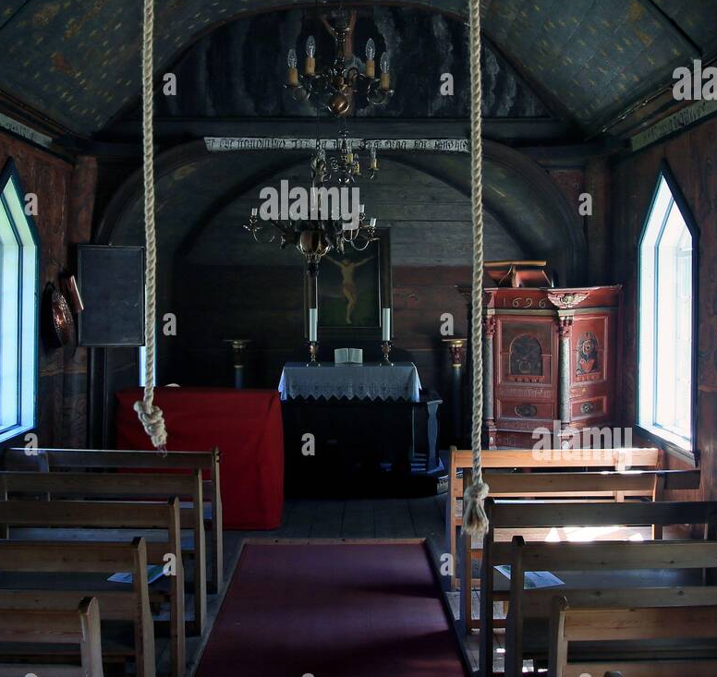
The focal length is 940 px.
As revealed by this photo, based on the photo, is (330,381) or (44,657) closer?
(44,657)

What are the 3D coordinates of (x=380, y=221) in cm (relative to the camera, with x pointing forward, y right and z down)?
(1155, 27, -146)

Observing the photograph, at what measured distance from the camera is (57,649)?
426 centimetres

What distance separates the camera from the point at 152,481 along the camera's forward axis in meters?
5.57

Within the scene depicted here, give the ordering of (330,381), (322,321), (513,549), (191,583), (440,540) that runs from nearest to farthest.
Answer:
(513,549), (191,583), (440,540), (330,381), (322,321)

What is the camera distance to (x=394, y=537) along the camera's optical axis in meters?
7.96

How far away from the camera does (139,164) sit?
9256 millimetres

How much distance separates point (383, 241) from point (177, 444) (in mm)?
4538

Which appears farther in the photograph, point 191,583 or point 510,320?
point 510,320

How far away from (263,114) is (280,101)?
0.79ft

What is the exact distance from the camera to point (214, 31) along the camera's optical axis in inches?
382

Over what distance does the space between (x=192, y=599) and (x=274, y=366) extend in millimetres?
5996

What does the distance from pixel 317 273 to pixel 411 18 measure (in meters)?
3.24

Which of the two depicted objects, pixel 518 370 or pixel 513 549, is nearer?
pixel 513 549

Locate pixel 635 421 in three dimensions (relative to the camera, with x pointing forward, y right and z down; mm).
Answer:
(8432, 2409, 711)

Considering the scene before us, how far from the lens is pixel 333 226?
8.99 metres

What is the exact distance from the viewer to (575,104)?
29.8 ft

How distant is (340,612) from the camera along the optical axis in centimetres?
610

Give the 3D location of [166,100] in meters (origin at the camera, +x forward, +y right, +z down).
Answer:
(9.65, -2.03, -2.52)

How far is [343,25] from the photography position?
658 centimetres

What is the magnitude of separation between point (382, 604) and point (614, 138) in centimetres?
491

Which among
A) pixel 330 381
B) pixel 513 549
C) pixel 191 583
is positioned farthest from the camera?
pixel 330 381

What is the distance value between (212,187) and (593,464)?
21.1 feet
